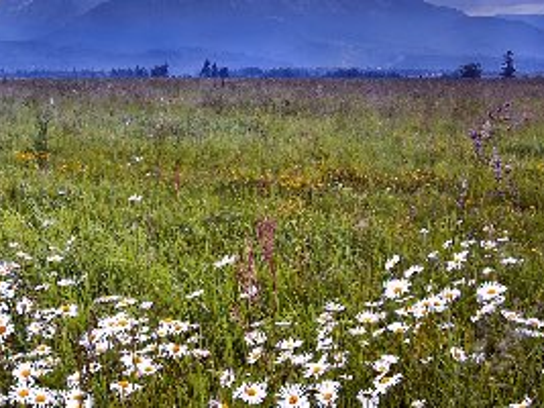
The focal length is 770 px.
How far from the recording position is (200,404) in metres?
3.19

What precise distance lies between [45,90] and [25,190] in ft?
81.5

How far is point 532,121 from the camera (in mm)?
16739

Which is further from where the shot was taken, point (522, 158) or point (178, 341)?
point (522, 158)

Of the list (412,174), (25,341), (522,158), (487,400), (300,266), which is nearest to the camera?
(487,400)

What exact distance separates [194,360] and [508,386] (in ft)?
4.62

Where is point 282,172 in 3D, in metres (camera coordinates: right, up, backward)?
(0.11, 0.39, -9.63)

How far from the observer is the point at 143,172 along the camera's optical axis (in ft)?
32.2

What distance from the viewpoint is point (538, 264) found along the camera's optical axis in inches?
204

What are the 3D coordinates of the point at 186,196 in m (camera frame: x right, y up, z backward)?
(-0.87, 0.07, -7.82)

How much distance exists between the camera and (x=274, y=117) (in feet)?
59.5

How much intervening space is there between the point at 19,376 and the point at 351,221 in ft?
12.6

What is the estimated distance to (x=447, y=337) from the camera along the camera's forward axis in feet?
12.9

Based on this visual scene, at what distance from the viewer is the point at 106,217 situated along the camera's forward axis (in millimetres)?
6694

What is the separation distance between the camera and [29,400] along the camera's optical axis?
2.95 metres

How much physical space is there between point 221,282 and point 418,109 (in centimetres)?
1562

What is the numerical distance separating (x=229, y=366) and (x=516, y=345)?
3.98 feet

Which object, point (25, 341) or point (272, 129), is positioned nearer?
point (25, 341)

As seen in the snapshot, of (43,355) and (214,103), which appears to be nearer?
(43,355)

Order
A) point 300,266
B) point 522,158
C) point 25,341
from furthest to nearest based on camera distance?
point 522,158, point 300,266, point 25,341

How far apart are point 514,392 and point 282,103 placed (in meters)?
19.3

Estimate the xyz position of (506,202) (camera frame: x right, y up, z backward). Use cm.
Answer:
(223, 1, -800)

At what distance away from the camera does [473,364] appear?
11.1 ft
